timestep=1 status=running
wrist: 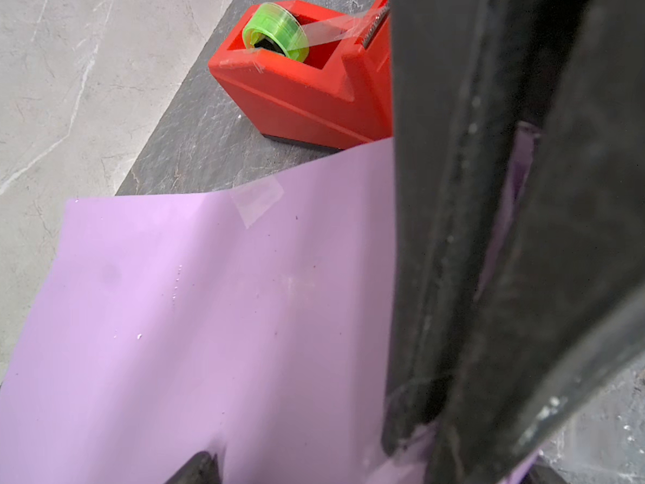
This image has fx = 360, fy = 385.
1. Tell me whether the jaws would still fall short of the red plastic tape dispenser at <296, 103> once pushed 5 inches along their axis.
yes
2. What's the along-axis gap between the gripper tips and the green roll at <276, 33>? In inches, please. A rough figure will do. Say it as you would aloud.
eight inches
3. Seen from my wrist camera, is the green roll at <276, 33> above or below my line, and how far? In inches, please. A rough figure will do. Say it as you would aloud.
up: four inches
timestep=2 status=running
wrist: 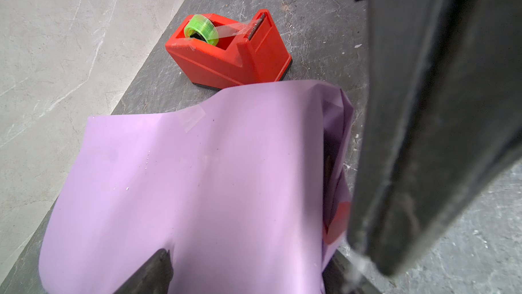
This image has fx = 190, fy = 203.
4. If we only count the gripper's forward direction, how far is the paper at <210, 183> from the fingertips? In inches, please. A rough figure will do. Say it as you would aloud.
one inch
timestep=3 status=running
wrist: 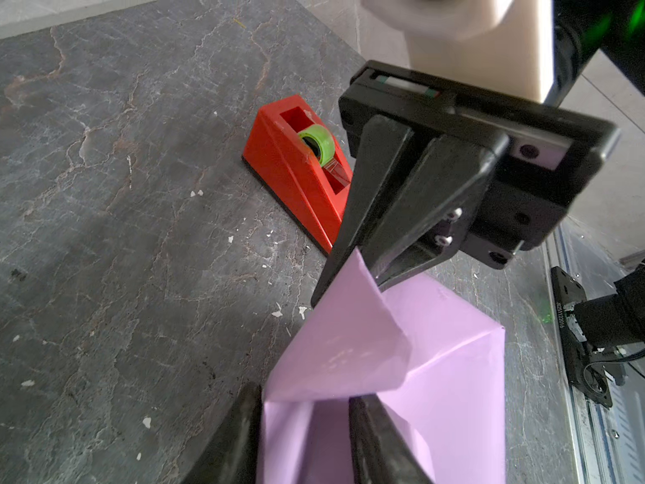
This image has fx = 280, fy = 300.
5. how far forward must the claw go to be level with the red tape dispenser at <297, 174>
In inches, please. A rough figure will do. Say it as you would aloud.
eight inches
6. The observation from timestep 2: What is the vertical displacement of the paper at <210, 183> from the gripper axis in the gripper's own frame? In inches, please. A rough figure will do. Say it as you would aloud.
up: one inch
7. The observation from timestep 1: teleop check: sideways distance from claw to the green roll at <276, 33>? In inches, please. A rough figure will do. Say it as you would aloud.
left: two inches
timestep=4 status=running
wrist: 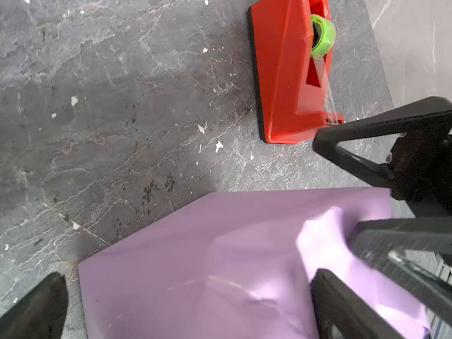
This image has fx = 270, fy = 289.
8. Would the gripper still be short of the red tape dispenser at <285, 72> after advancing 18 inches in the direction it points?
no
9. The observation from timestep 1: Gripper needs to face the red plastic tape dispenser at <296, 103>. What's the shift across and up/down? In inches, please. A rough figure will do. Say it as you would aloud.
left: two inches and up: three inches
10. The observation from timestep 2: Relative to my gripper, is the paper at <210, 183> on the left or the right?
left
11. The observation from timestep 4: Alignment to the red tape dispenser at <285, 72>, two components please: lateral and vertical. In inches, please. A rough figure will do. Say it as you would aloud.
right: four inches and up: one inch
